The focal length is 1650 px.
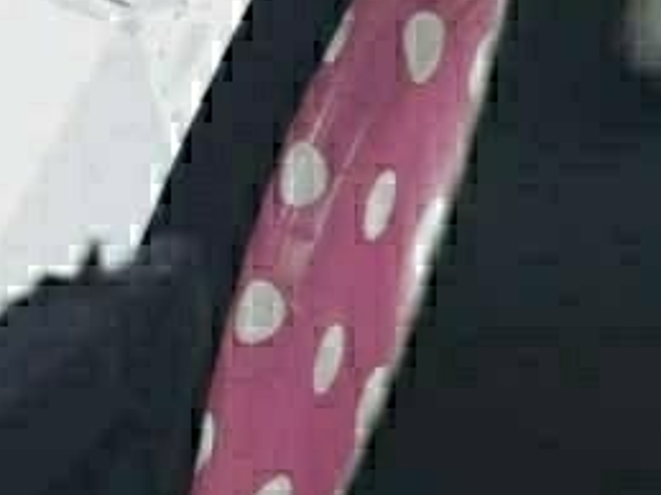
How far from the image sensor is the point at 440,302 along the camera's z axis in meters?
0.205

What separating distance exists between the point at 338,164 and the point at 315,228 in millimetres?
18

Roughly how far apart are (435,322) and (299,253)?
0.760 ft

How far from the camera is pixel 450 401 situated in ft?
0.674

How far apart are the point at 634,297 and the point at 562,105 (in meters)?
0.027

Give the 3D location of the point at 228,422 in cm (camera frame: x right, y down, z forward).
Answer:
(-2.6, 4.5, 43.5)

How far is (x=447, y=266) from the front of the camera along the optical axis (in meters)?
0.206

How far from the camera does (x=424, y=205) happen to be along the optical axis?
15.19 inches

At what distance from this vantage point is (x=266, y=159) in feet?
1.445

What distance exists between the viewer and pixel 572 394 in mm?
208

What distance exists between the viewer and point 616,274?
21.0 cm

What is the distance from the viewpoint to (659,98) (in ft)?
0.711

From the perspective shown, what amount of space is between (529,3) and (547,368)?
0.047m

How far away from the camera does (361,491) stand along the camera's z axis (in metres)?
0.206

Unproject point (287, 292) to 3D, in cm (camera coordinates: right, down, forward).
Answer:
(-1.1, 1.2, 43.7)

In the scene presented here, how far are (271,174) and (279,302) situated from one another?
0.112ft

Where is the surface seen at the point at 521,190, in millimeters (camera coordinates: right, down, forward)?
(24, -7, 208)

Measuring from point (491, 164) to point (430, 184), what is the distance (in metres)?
0.179
